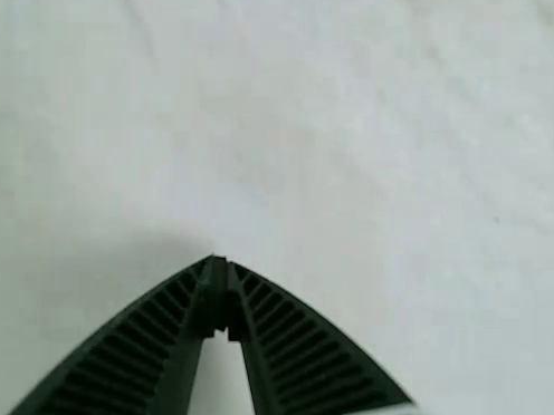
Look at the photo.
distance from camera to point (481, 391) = 13.3 centimetres
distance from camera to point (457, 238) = 13.7 centimetres
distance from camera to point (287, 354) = 9.4 centimetres
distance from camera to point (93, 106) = 14.8 centimetres
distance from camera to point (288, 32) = 14.6 centimetres
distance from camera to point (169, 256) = 14.2 centimetres
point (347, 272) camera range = 13.8 centimetres
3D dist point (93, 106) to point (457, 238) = 11.0 centimetres
